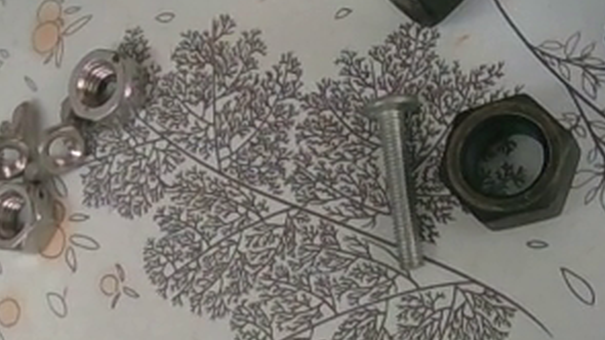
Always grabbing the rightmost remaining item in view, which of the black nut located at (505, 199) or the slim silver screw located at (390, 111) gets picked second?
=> The slim silver screw.
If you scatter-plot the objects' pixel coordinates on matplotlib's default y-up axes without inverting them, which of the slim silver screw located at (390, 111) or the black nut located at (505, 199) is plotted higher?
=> The black nut.
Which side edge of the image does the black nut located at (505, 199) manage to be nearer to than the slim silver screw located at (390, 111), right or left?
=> Right.
